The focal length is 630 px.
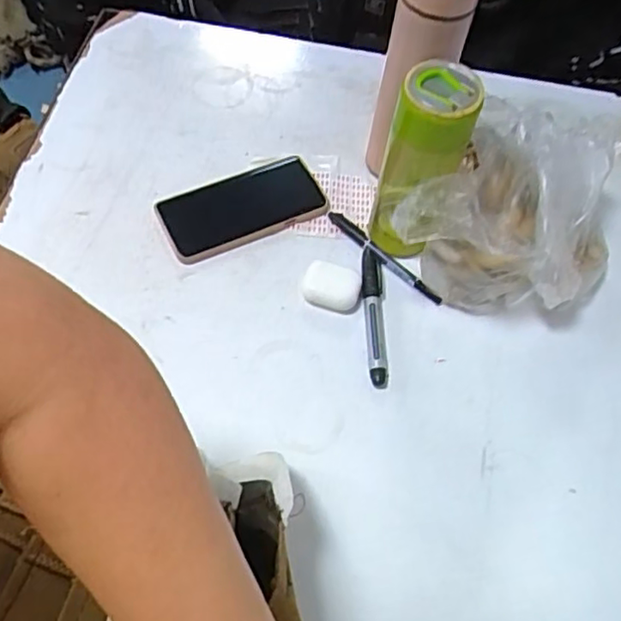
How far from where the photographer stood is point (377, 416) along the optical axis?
54.8cm

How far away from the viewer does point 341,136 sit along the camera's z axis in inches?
27.82

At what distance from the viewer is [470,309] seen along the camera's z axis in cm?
60.4

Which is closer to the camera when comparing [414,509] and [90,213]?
[414,509]

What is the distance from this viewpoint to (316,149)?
70.3cm

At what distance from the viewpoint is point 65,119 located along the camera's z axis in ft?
2.34

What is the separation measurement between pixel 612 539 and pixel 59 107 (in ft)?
2.32

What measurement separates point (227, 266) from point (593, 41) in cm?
126.5

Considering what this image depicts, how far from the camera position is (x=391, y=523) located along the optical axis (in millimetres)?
504

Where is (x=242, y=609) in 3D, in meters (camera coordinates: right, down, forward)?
(-0.030, 0.133, 0.281)

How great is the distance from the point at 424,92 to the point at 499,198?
7.73 inches

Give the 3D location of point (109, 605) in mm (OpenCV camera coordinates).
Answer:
(-85, 124, 266)

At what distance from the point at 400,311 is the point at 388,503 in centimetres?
17.9

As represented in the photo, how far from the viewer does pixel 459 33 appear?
0.53 metres

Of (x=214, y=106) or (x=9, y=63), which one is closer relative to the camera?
(x=214, y=106)

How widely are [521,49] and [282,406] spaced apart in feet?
4.24

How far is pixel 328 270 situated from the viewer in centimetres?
61.0

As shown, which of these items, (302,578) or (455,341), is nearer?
(302,578)

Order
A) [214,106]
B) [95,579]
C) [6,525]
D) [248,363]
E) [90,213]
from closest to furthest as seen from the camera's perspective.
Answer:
[95,579] → [6,525] → [248,363] → [90,213] → [214,106]

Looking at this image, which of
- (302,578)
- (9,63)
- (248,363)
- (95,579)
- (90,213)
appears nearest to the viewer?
(95,579)

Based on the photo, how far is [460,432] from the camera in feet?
1.79

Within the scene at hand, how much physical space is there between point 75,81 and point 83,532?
641 millimetres

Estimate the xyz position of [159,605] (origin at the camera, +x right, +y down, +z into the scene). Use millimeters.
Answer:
(-63, 123, 263)
